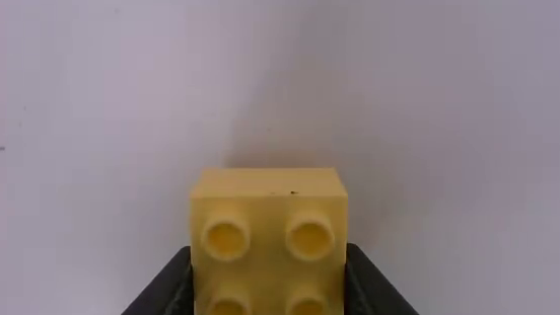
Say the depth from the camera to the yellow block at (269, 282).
3.2 inches.
